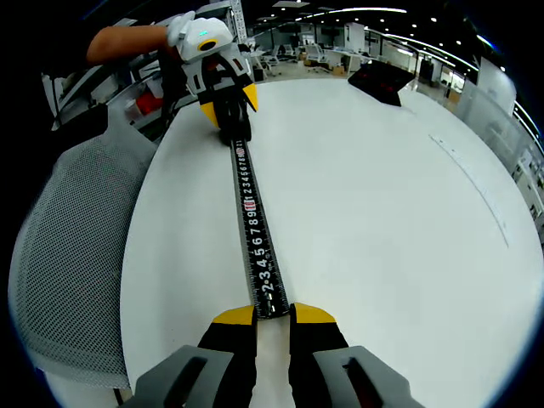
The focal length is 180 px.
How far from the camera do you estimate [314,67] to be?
3.069 m

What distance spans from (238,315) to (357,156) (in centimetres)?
22.6

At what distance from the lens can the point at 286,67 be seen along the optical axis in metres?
3.131

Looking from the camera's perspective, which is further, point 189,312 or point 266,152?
point 266,152

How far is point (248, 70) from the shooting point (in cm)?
21.4

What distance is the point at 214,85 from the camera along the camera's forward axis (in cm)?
23.3

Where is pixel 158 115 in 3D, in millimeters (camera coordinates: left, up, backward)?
(732, 648, -839)

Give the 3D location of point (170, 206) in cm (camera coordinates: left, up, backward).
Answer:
(12.9, 1.2, -19.9)

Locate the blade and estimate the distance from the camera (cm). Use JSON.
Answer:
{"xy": [256, 239], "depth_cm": 14.7}

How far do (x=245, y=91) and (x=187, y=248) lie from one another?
0.787 ft

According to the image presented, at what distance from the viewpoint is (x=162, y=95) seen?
888 millimetres

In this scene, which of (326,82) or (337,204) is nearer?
(337,204)

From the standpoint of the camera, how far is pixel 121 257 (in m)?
0.175

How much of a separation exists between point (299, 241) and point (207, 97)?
10.35 inches

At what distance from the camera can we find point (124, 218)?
0.208 metres

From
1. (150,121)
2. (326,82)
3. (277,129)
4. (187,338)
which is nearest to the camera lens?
(187,338)

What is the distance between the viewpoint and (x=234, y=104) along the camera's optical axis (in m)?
0.227

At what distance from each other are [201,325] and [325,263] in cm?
11.7
